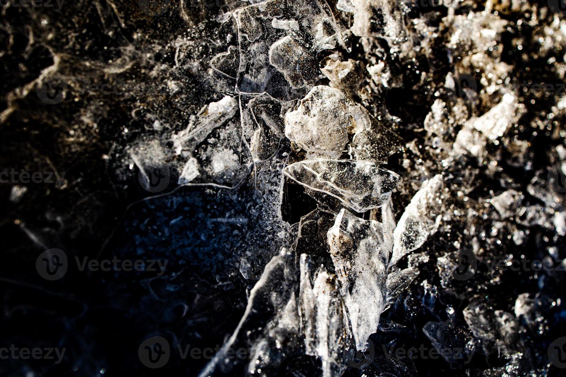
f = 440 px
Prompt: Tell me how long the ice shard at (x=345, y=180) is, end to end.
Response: 0.063 m

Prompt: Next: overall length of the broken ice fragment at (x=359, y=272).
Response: 0.079 m

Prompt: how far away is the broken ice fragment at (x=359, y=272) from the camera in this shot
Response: 0.247 m

